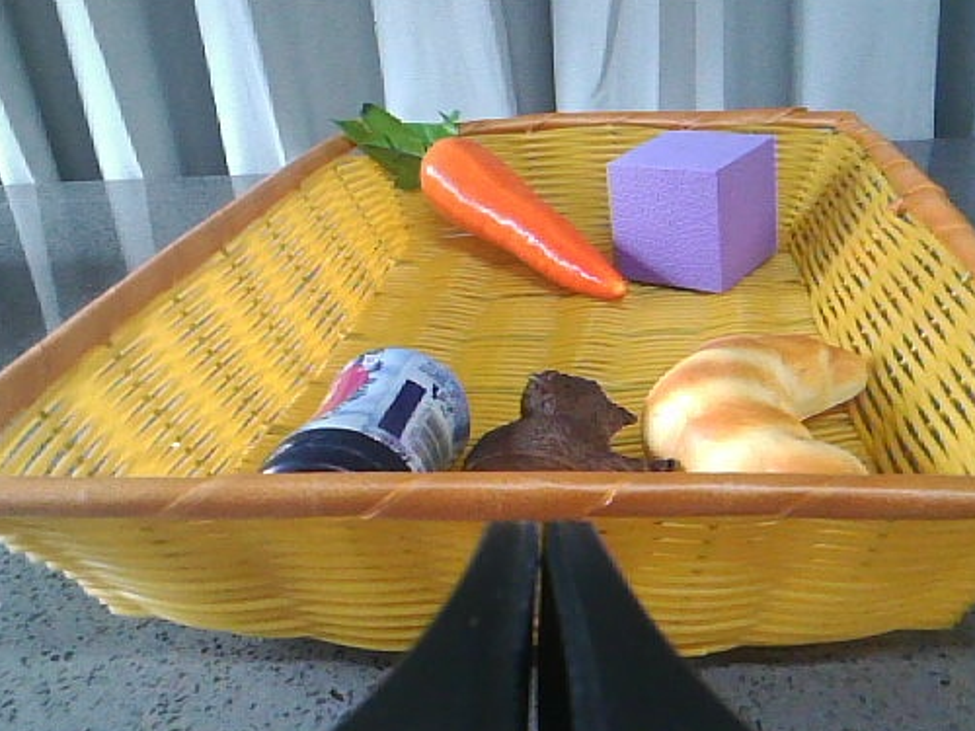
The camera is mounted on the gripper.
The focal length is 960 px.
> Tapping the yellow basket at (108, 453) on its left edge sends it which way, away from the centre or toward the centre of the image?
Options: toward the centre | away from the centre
toward the centre
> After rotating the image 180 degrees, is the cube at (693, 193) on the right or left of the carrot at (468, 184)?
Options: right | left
left
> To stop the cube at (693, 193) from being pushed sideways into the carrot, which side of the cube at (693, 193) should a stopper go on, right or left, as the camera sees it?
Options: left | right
left
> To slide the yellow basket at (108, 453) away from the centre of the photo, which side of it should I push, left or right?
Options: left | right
right
